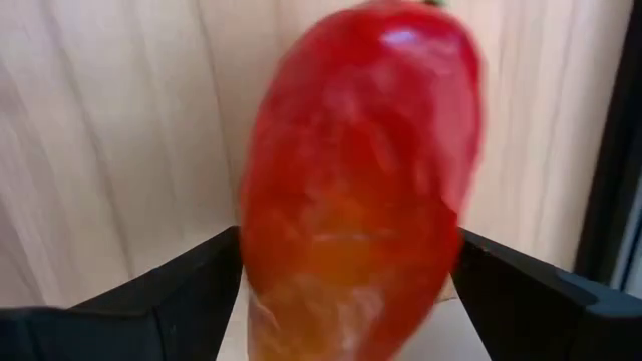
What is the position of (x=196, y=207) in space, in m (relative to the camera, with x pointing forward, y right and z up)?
(0.115, -0.043, -0.008)

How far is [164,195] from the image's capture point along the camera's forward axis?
4.36 inches

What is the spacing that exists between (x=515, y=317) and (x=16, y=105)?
0.467 feet

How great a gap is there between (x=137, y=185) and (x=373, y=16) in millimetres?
89

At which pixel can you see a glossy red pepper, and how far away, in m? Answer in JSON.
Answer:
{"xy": [357, 181], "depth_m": 0.075}

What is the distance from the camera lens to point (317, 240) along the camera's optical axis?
0.251 feet

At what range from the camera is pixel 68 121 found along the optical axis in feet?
0.314

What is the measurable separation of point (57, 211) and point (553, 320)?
136 mm

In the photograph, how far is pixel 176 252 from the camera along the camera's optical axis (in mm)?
118

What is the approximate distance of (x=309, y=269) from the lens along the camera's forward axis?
0.255 feet

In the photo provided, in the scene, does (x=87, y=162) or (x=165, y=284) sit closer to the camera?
(x=165, y=284)

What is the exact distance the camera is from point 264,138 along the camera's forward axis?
0.083m

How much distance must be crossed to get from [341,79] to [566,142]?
0.146 meters

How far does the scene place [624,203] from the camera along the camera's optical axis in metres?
0.161

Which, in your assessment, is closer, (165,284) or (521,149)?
(165,284)

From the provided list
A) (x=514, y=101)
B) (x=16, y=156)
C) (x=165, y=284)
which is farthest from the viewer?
(x=514, y=101)

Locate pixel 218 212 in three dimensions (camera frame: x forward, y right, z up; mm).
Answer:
(119, -36, -10)

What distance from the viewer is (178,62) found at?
0.330 ft
